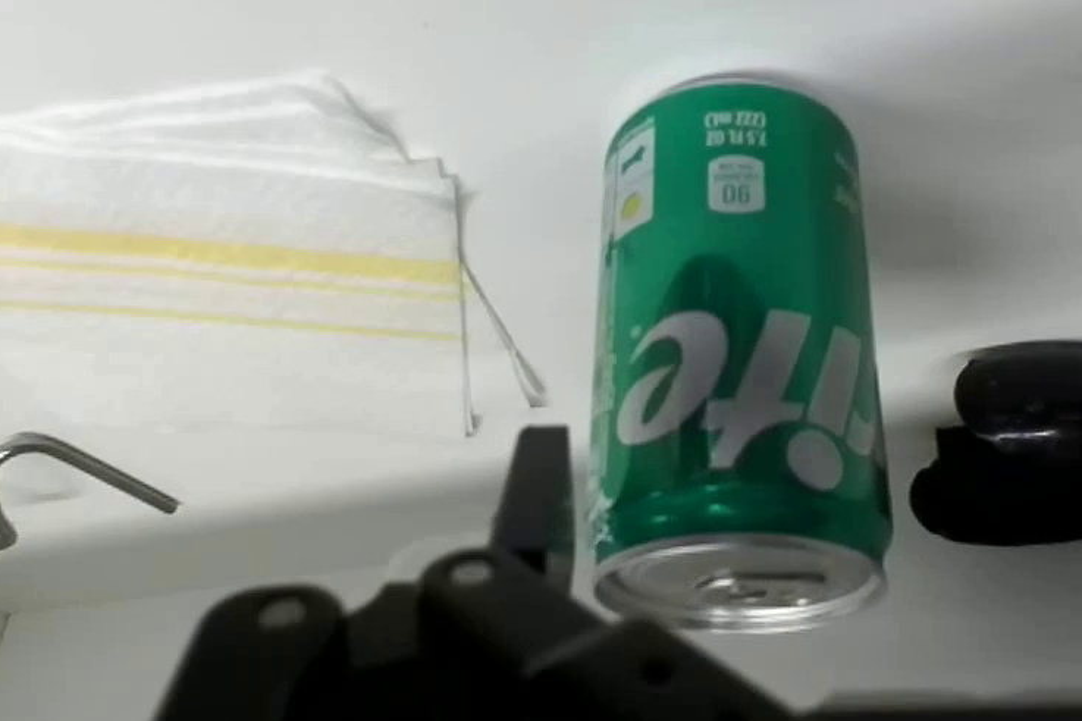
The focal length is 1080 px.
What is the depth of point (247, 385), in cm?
34.7
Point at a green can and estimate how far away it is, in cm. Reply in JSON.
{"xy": [736, 467], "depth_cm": 18.3}
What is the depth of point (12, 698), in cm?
54.0
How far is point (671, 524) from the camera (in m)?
0.183
